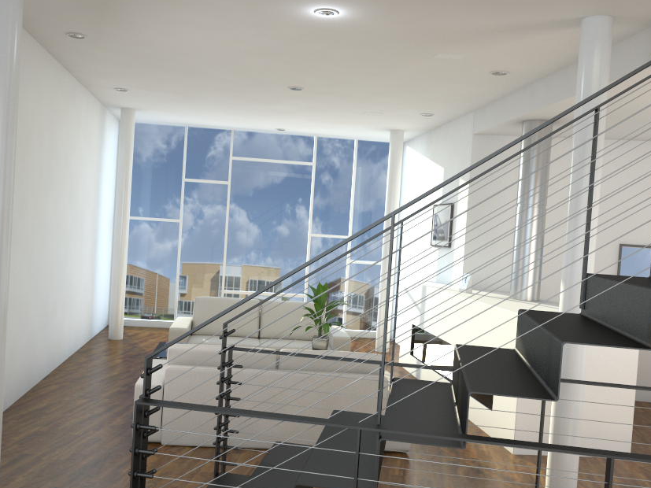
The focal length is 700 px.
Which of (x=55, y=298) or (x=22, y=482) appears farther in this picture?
(x=55, y=298)

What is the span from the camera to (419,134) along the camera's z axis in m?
7.82

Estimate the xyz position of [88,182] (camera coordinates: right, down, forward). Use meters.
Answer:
(-2.25, -0.59, 6.53)

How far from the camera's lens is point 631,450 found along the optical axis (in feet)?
14.8

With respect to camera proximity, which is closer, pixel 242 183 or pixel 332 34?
pixel 332 34

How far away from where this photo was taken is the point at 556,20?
3.60 meters

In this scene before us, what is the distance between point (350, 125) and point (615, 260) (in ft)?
9.68

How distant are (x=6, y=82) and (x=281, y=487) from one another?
7.04 feet

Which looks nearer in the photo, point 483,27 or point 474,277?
point 483,27

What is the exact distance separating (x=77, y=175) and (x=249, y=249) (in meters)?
2.76

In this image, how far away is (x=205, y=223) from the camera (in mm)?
8317

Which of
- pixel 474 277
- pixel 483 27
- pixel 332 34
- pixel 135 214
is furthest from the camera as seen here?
pixel 135 214

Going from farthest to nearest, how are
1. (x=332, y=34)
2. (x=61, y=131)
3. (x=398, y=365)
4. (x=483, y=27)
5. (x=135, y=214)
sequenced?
(x=135, y=214) > (x=61, y=131) > (x=332, y=34) > (x=483, y=27) > (x=398, y=365)

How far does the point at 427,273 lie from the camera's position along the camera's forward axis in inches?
285

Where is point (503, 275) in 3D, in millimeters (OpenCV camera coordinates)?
(1552, 280, 6169)

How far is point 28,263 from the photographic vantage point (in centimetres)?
468

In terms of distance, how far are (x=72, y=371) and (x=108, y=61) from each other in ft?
8.10

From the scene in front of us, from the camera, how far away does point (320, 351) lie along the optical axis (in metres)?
4.07

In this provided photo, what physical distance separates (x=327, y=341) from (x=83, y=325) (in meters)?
2.72

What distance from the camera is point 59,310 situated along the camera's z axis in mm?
5655

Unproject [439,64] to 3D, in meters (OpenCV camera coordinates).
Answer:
(0.75, -1.17, 4.63)

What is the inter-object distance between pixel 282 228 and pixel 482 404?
13.8ft

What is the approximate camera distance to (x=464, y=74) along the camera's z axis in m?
4.86
